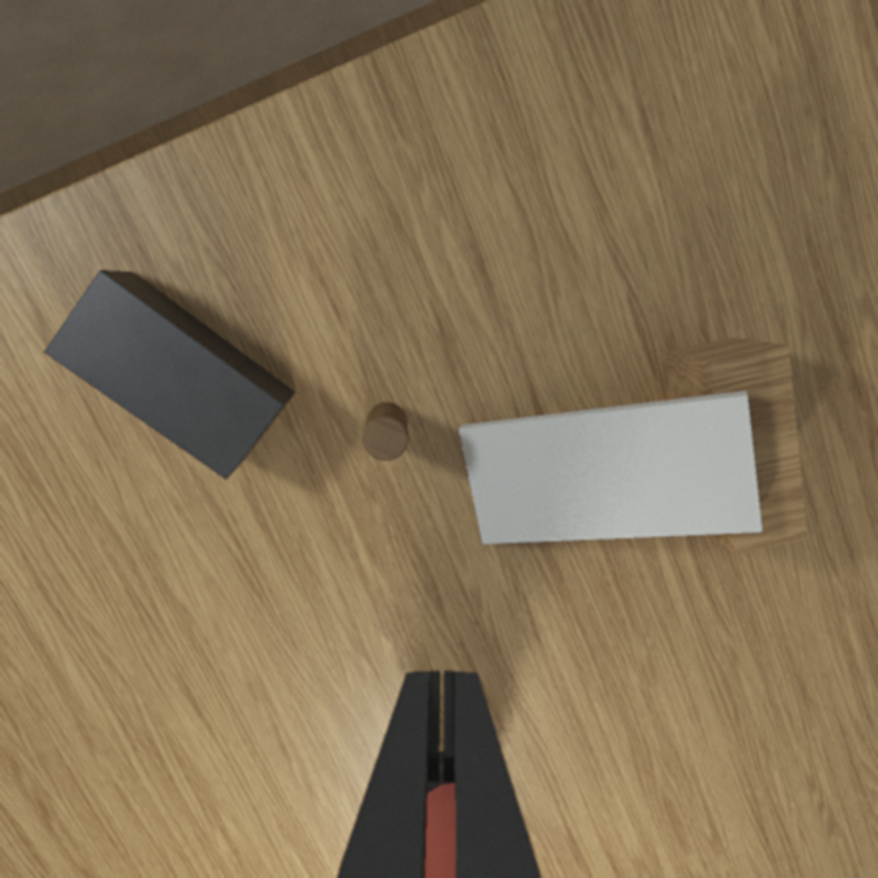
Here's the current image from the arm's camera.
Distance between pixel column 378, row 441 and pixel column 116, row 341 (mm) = 171
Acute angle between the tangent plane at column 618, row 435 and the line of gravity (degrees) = 65
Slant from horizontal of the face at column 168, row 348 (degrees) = 0
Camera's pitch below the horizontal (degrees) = 77
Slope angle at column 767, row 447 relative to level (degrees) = 0
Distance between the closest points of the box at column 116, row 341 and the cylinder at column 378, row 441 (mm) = 53
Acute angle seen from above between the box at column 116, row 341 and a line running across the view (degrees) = 38
